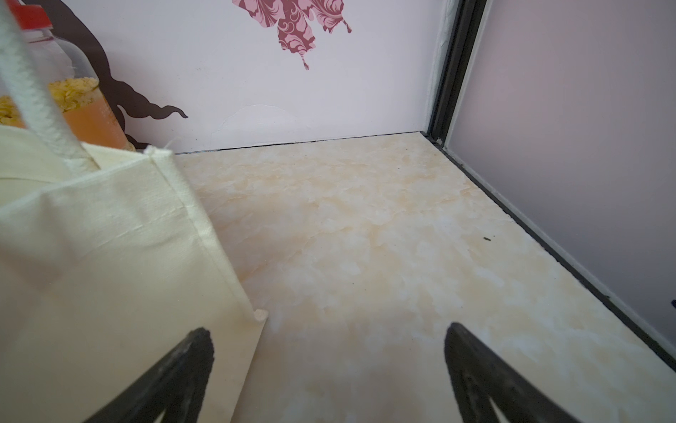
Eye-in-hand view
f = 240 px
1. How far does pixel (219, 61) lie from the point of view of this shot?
It's 15.5 in away.
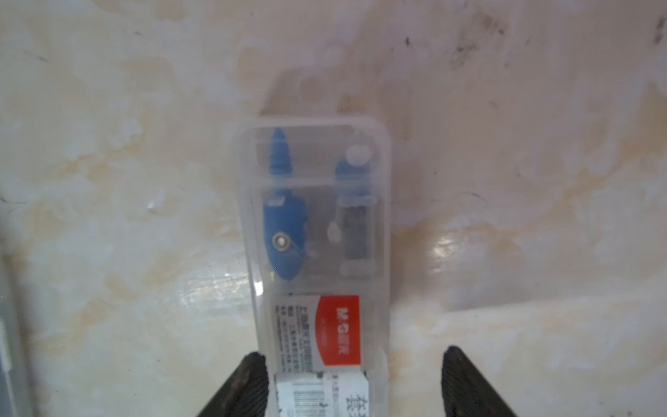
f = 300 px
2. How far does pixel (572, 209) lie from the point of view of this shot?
It's 3.7 in away.
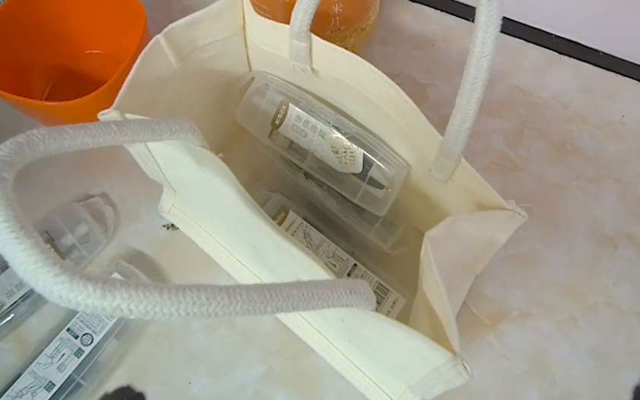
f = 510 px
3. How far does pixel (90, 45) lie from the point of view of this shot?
It's 18.5 in away.
